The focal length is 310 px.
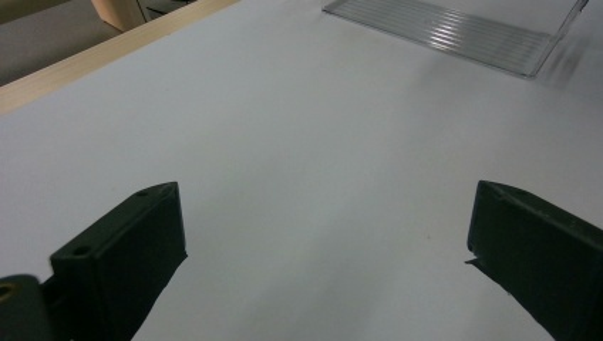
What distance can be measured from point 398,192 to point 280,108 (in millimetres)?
127

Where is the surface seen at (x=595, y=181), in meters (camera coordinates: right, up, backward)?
(0.211, -0.007, -0.220)

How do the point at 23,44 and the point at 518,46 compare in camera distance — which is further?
the point at 23,44

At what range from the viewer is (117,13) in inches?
61.88

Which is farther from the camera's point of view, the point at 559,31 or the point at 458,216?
the point at 559,31

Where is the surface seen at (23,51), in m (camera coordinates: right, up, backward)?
(-1.406, 0.602, -1.551)

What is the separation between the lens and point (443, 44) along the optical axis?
33.6 centimetres

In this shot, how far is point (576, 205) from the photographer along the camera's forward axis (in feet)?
0.683

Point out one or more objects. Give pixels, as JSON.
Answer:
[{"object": "clear plastic tray", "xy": [455, 33]}]

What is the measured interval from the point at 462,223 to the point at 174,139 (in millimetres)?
226

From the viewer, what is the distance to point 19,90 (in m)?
0.328

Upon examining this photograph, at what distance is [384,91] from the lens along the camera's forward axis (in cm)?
29.0

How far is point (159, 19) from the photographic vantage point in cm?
43.8

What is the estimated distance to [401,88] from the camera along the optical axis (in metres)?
0.293

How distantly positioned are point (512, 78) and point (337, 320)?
28.4 cm

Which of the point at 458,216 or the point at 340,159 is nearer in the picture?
the point at 458,216

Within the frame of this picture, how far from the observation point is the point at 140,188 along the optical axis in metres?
0.224

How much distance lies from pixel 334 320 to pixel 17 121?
1.030ft
